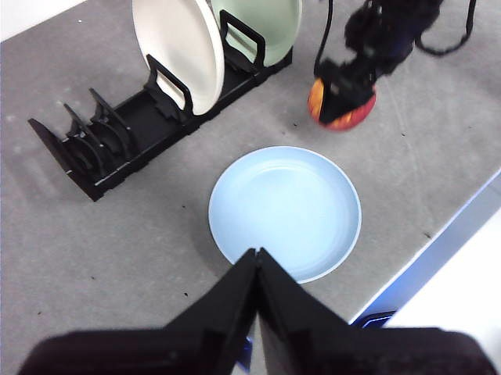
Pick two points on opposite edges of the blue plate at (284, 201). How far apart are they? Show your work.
True size ~ 20.2 cm
Edges: (213, 189), (358, 232)
Size in the image = sqrt((358 - 213)**2 + (232 - 189)**2) = 151 px
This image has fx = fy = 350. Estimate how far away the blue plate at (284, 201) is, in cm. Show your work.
Distance from the camera = focal length * true size / size in the image = 350 * 20.2 / 151 = 46.8 cm
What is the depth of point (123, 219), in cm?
50.1
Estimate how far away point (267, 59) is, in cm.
58.4
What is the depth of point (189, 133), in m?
0.565
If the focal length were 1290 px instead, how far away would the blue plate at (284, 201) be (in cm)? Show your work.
Distance from the camera = focal length * true size / size in the image = 1290 * 20.2 / 151 = 172.6 cm
